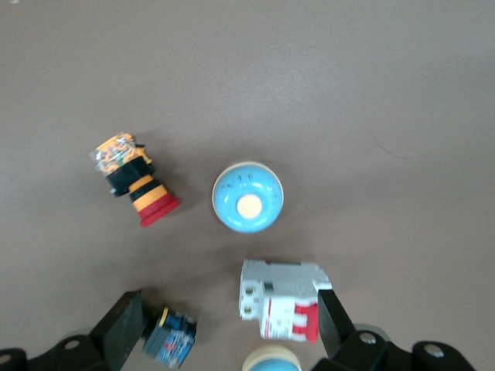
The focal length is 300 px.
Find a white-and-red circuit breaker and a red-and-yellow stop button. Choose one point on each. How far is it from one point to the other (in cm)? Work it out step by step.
White-and-red circuit breaker: pixel (278, 309), depth ≈ 23.1 cm
Red-and-yellow stop button: pixel (135, 180), depth ≈ 24.6 cm
Offset across the image ≈ 15.4 cm
Depth offset = 24.6 - 23.1 = 1.5 cm
Distance = sqrt(offset across the image^2 + depth offset^2) = sqrt(15.4^2 + 1.5^2) = 15.5 cm
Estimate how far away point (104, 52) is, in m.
0.252
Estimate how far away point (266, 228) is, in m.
0.287
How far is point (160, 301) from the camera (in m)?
0.297
